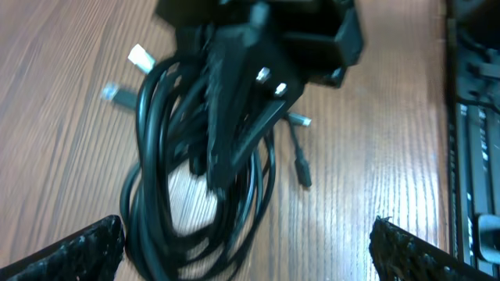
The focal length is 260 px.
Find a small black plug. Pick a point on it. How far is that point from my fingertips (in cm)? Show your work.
Where the fingertips would meet: at (248, 230), depth ≈ 9.5 cm
Small black plug: at (301, 162), depth ≈ 30.4 cm
Ahead = object depth - fingertip depth = 30.4 - 9.5 = 20.9 cm
Right of the fingertips ≈ 6.1 cm
Down from the fingertips ≈ -0.8 cm
Total distance = sqrt(ahead^2 + right^2 + down^2) = sqrt(20.9^2 + 6.1^2 + (-0.8)^2) = 21.8 cm
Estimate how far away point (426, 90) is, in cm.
32.7
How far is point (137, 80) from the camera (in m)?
0.349
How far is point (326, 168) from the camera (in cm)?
30.2
